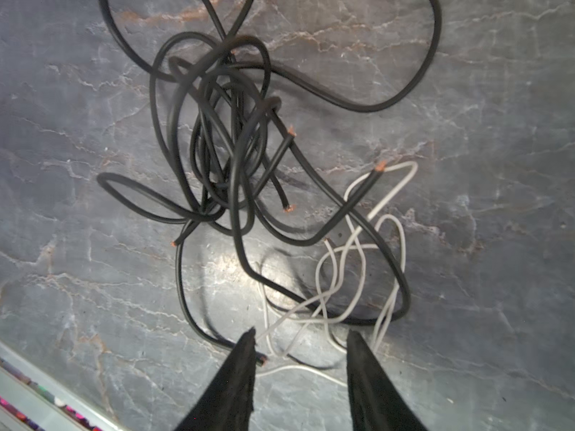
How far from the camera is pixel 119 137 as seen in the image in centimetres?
16.6

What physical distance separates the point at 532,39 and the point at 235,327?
8.14 inches

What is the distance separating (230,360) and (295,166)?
3.63 inches

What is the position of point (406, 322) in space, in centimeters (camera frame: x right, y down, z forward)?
(6.3, 5.2, 12.5)

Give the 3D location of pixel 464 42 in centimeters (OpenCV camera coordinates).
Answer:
(8.5, -7.8, 10.9)

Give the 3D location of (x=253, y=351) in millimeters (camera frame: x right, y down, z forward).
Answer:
(-12, 47, 91)

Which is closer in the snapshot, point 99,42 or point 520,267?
point 520,267

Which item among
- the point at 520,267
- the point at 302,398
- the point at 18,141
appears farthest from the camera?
the point at 18,141

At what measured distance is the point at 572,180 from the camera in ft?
0.334

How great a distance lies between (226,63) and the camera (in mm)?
135

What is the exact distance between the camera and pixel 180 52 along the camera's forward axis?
150 millimetres

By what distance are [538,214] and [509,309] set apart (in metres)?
0.044

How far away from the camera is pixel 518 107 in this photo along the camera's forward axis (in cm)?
10.5

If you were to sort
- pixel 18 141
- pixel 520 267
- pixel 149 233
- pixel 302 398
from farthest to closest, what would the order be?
pixel 18 141
pixel 149 233
pixel 302 398
pixel 520 267

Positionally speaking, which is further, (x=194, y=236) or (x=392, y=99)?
(x=194, y=236)

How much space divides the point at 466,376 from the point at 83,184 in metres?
0.258

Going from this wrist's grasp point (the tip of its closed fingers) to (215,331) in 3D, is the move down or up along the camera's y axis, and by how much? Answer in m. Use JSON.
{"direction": "down", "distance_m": 0.020}

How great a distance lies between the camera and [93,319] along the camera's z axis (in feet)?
0.595

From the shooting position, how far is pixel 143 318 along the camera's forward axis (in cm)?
17.0

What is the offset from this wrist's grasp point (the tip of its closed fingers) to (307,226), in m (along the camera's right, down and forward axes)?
(0.007, -0.042, 0.040)

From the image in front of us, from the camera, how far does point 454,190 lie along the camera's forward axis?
11.5 cm

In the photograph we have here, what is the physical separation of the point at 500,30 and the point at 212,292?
0.652ft

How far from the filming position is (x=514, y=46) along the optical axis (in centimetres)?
10.4

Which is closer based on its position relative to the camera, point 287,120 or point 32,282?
point 287,120

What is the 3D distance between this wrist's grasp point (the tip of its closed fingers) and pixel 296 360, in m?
0.056

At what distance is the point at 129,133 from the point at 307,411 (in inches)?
7.71

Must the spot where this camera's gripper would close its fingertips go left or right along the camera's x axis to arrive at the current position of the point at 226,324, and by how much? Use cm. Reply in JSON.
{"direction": "left", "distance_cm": 4.1}
